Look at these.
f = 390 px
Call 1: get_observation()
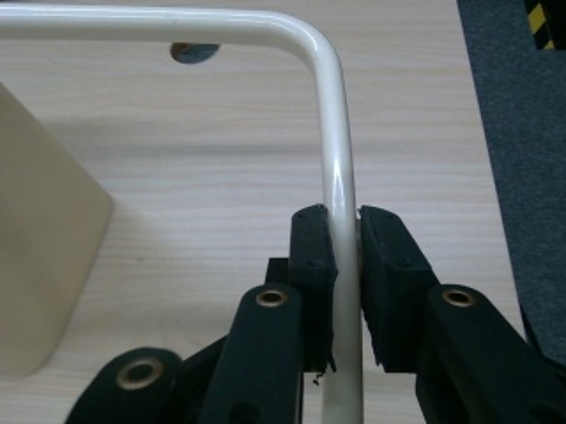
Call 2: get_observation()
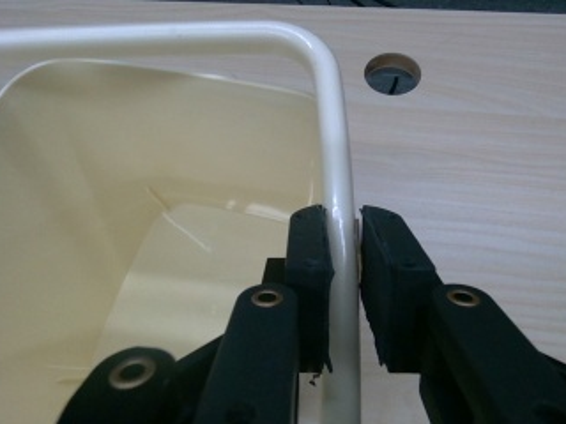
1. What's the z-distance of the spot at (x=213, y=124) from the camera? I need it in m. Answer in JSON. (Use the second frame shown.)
{"answer_m": 0.212}
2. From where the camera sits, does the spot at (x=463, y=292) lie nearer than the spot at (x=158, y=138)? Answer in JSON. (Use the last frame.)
{"answer": true}
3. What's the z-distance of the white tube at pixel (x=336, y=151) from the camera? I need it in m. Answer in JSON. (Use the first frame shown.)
{"answer_m": 0.107}
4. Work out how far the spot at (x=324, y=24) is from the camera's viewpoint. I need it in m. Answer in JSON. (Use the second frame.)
{"answer_m": 0.374}
